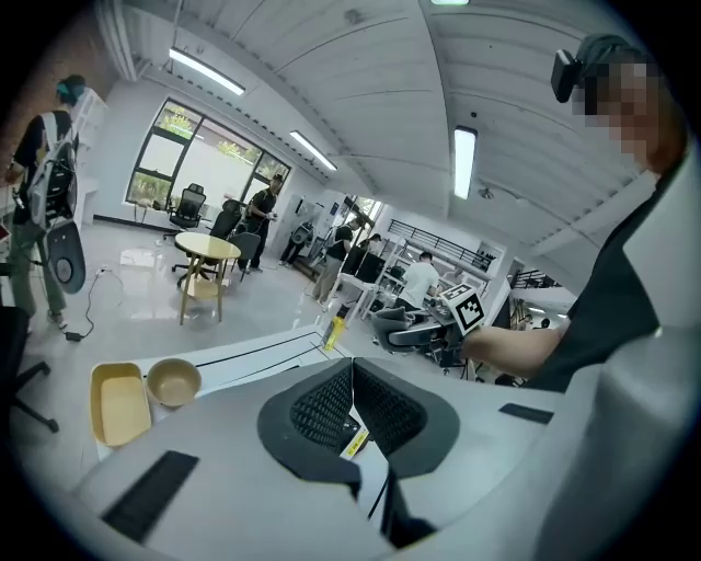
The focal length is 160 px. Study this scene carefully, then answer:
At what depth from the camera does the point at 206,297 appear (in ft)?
4.160

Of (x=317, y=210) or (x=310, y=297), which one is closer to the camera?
(x=310, y=297)

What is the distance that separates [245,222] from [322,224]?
322.1 centimetres

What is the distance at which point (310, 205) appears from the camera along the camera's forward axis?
4645 millimetres

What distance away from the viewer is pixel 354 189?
14.944 feet

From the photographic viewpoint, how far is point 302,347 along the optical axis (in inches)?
23.63

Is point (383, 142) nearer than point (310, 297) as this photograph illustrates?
Yes

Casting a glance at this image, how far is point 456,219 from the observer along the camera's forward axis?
3380 millimetres

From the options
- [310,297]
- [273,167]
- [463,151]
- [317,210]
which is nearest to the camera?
[463,151]

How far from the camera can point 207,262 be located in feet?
5.657

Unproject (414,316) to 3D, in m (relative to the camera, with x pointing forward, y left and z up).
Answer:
(0.328, -0.129, -0.080)

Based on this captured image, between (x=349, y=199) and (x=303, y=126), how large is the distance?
2.780 metres

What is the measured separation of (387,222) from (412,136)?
3.379 metres

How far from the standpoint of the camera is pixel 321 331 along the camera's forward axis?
0.767m

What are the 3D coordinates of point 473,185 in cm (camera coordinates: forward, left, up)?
(212.3, -196.7, 149.5)

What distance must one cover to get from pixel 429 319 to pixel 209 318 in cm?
201.6

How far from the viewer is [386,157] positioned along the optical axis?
2.582 meters
